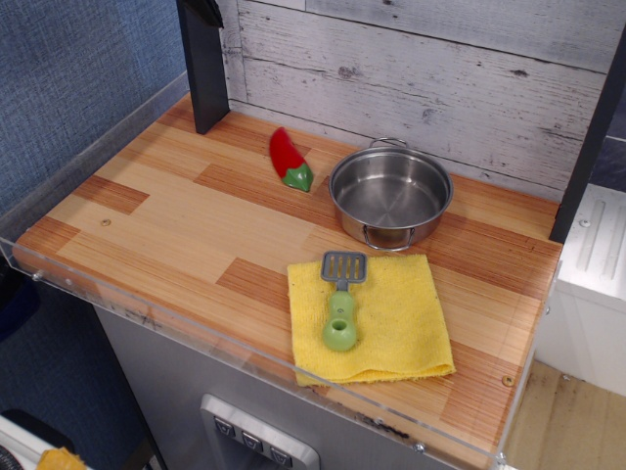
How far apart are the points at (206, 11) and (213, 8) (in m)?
0.008
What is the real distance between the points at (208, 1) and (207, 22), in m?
0.016
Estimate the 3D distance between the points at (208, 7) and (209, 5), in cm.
0.2
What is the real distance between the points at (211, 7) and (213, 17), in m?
0.009
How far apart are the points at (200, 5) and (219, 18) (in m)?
0.021
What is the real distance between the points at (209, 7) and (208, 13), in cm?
0.5
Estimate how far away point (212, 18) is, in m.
0.402
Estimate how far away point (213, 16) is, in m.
0.400
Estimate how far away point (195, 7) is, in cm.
38.8
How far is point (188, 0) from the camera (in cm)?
38.1
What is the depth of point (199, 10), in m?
0.391
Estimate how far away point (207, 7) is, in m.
0.392
